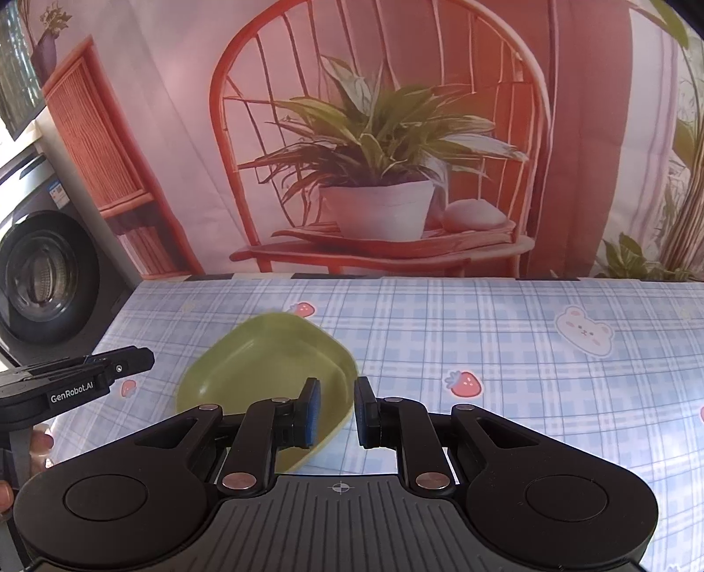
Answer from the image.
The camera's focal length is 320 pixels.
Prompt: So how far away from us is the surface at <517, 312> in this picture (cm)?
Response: Roughly 28.6 cm from the viewpoint.

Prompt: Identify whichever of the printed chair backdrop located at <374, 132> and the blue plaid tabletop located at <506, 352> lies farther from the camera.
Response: the printed chair backdrop

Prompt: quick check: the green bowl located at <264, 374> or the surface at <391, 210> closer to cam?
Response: The green bowl located at <264, 374>, it seems.

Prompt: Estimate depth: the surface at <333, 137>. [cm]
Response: That's 34.5 cm.

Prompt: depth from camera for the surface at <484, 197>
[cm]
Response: 36.9 cm.

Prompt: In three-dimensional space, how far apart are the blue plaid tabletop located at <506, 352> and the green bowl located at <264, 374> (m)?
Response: Just about 0.218 m.

